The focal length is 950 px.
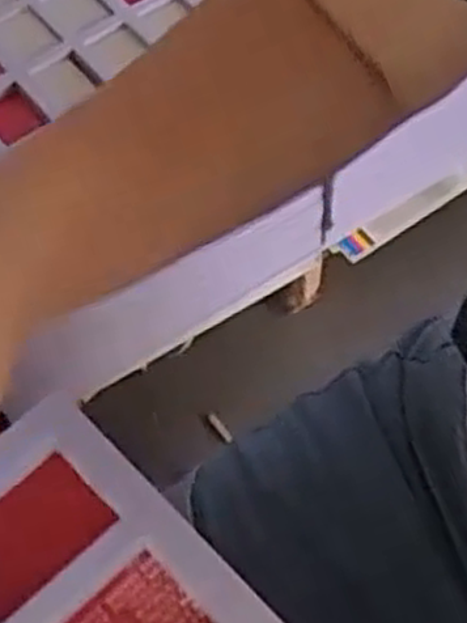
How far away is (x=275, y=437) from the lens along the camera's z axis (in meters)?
0.498

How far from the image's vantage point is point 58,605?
32.4cm

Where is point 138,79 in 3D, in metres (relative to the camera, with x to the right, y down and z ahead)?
(-0.034, -0.083, 0.332)

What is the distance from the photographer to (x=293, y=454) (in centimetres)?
48.9

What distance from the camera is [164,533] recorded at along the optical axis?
0.335 metres

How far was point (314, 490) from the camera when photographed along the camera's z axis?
47.5 centimetres

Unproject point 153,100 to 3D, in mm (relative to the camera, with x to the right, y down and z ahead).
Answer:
(-28, -75, 330)

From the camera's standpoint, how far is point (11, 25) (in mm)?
744

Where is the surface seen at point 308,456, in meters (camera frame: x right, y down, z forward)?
(0.036, 0.070, 0.485)

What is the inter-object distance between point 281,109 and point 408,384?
7.56 inches

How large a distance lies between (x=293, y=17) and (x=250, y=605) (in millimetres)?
210

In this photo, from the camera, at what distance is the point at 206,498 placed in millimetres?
498

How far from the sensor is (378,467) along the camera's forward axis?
469 millimetres

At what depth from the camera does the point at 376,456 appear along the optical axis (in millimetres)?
472

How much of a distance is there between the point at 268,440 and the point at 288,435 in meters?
0.011

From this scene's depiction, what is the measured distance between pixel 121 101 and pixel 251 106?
0.154 feet

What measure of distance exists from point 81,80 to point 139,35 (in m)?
0.065

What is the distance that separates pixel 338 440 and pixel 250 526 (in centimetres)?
6.0
